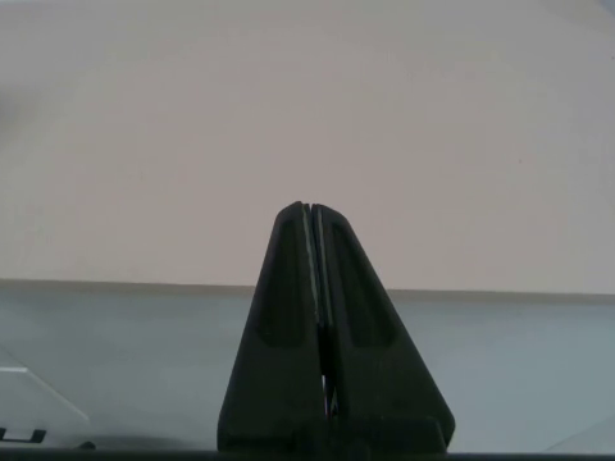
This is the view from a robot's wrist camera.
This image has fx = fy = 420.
what depth is the spot at pixel [393, 44] at
Looks like 526 millimeters.

what depth is the spot at pixel [390, 177] at
Looks like 378 millimeters.

what depth is the spot at pixel [337, 80] at
Looks like 472 millimeters.

what depth is the spot at pixel [400, 136] at
Looks like 413 millimeters.

what depth is the spot at pixel [475, 118] at
Looks like 434 millimeters.

what depth is the spot at pixel [405, 209] at
Looks like 356 millimeters.

